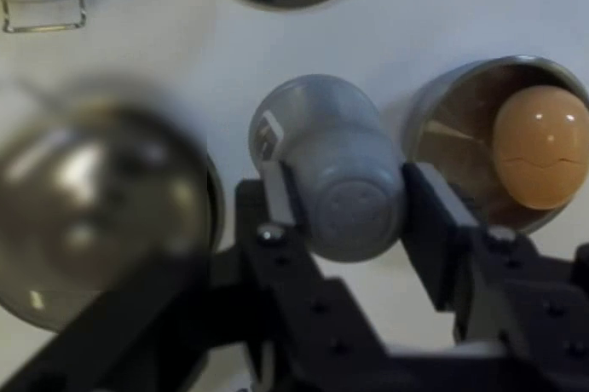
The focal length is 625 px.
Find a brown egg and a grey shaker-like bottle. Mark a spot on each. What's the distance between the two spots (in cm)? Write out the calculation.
Brown egg: at (544, 145), depth ≈ 28.9 cm
Grey shaker-like bottle: at (319, 113), depth ≈ 17.4 cm
Gap in the image plane ≈ 12.0 cm
Depth gap = 28.9 - 17.4 = 11.5 cm
Straight-line distance = sqrt(gap in the image plane^2 + depth gap^2) = sqrt(12.0^2 + 11.5^2) = 16.6 cm
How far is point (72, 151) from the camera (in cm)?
22.7
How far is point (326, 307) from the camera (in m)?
0.098
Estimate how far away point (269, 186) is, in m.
0.157
